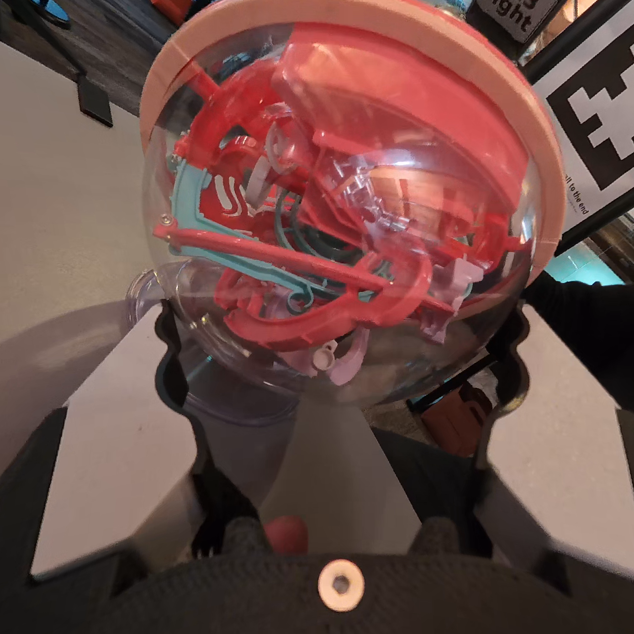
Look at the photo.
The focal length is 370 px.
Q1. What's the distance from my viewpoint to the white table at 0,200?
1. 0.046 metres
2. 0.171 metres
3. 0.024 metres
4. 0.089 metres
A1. 2

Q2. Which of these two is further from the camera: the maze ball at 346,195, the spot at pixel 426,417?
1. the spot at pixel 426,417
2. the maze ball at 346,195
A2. 1

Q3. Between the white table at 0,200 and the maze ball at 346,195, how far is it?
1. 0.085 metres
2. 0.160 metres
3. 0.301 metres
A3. 2

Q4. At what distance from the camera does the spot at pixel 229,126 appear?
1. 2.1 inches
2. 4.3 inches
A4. 2

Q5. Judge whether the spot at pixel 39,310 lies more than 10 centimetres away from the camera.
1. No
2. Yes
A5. 2

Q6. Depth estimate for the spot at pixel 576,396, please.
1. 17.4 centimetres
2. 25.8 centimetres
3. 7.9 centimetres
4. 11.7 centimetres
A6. 3

